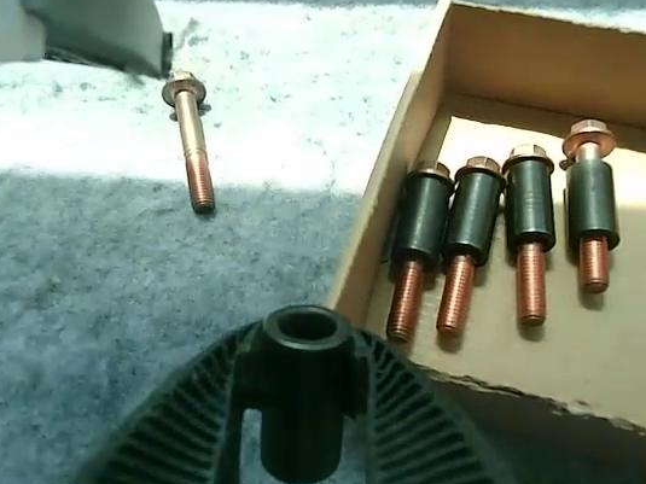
As far as I can tell, the black sleeve at column 300, row 412 is 11.5 cm from the camera.
Along the camera's viewing axis, the bolt at column 191, row 143 is 24.5 cm out.
Of the spot at column 287, row 417 and the cardboard box at column 574, row 62, the one farther from the camera is the cardboard box at column 574, row 62.
From the camera's viewpoint, the farther of the spot at column 310, row 65 and the spot at column 478, row 213 is the spot at column 310, row 65.
Of the spot at column 528, row 53 and the spot at column 530, row 357, the lower depth value goes to the spot at column 530, row 357.
